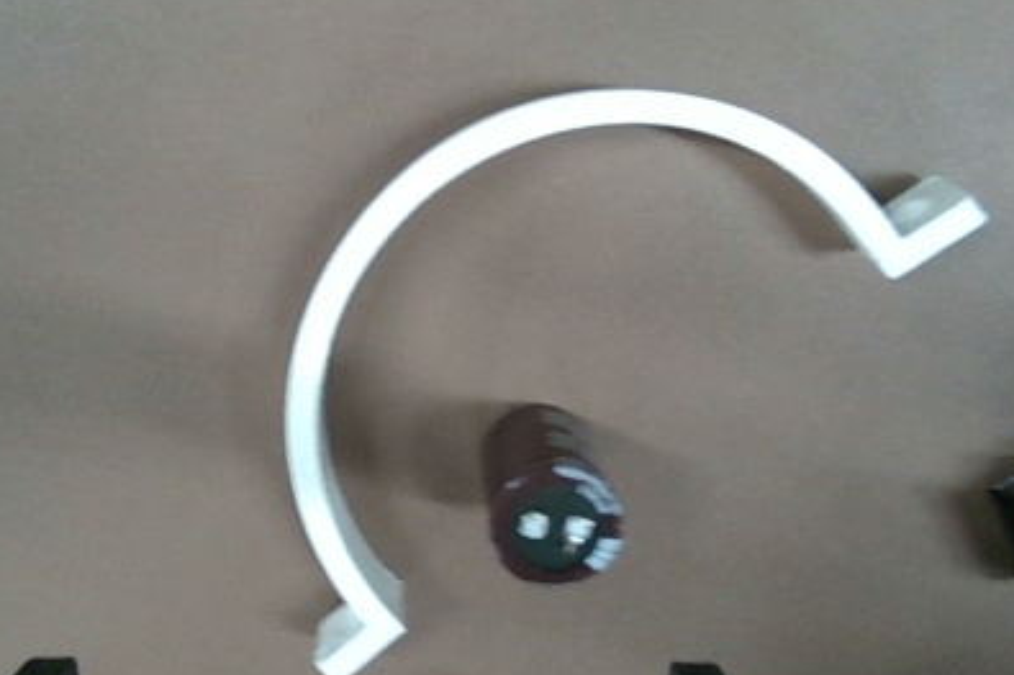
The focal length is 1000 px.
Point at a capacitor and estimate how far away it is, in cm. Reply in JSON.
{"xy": [550, 501], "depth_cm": 22.3}
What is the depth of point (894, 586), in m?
0.28
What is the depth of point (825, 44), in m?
0.24
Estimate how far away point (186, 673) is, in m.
0.29
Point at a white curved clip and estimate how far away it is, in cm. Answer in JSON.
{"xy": [933, 216], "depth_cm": 23.1}
